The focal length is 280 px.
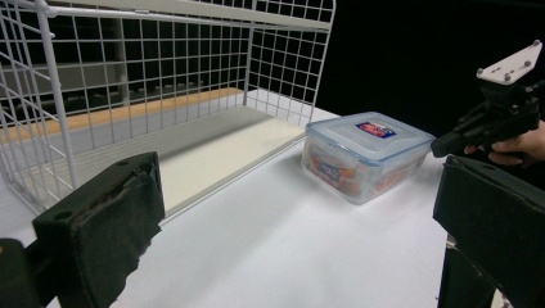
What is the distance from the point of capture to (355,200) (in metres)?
0.35

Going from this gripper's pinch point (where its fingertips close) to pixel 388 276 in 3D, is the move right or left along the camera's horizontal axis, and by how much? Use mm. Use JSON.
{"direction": "right", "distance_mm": 100}

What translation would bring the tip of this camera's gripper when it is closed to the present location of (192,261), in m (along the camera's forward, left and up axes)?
(0.132, 0.081, -0.087)

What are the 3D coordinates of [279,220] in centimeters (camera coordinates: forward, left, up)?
(31.1, -0.8, -7.3)

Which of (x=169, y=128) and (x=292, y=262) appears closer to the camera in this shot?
(x=292, y=262)

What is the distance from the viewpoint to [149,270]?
0.757ft

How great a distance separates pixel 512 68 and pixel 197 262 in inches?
17.27

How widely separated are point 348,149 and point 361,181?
0.04 m

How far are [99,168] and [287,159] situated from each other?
25.2cm

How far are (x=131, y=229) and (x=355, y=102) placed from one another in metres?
0.85

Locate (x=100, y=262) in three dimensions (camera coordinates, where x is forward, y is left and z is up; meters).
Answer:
(0.060, 0.037, -0.023)

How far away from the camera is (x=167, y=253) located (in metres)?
0.25

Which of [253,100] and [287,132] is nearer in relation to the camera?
[287,132]

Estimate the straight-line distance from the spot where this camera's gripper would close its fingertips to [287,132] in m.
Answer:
0.39

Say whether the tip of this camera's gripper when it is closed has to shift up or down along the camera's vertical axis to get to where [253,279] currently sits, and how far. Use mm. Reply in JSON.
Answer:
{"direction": "down", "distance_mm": 100}

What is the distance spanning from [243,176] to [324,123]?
0.454 ft

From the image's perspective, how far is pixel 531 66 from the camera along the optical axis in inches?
13.37

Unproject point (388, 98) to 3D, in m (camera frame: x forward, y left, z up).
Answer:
(0.812, -0.339, 0.164)

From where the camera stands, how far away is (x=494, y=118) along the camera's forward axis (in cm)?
38.7

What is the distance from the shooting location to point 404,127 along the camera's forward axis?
0.44 m

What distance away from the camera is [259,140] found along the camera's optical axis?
455 millimetres

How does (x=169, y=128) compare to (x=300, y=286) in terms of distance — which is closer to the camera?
(x=300, y=286)

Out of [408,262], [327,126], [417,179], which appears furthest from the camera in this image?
[417,179]

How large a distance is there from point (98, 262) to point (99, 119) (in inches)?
17.51

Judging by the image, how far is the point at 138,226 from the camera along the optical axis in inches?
2.93

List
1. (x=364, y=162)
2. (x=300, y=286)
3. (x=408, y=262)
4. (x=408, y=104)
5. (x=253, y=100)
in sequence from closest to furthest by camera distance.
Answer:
(x=300, y=286) < (x=408, y=262) < (x=364, y=162) < (x=253, y=100) < (x=408, y=104)

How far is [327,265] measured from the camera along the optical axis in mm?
265
